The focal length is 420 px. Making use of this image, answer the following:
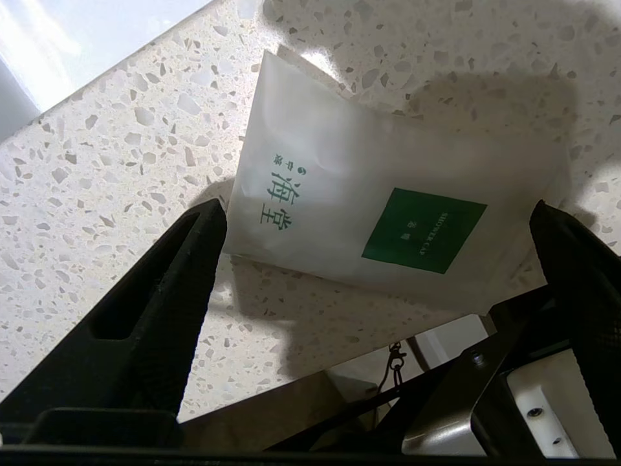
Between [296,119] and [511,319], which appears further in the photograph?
[511,319]

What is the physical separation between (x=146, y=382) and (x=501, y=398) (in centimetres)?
26.8

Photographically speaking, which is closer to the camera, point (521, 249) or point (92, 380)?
point (92, 380)

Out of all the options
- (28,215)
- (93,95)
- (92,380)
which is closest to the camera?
(92,380)

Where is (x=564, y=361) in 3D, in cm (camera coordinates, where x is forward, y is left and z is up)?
(25.4, -16.3, -8.2)

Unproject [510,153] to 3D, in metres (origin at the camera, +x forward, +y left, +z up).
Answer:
(0.114, -0.057, 0.022)

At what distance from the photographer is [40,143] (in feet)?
0.459

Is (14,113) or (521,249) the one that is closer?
(521,249)

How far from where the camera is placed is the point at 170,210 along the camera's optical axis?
5.73 inches

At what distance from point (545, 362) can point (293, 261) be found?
8.53 inches

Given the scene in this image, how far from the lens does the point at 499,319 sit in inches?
12.45

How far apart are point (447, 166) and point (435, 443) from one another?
0.769 feet

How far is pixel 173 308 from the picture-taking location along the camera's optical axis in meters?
0.096

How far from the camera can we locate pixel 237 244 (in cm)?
13.7

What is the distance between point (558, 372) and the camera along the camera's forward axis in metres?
0.251

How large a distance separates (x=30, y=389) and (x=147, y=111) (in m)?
0.085

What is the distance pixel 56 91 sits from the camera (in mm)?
261

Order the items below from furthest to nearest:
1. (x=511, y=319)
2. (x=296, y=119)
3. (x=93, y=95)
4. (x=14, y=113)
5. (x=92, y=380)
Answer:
(x=511, y=319) → (x=14, y=113) → (x=93, y=95) → (x=296, y=119) → (x=92, y=380)

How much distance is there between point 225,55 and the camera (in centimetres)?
12.1

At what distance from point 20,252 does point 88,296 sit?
27 millimetres

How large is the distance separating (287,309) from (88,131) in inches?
3.46

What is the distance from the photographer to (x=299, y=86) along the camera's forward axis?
0.109 meters

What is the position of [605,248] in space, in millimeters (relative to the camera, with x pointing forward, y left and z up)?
(98, -73, -4)
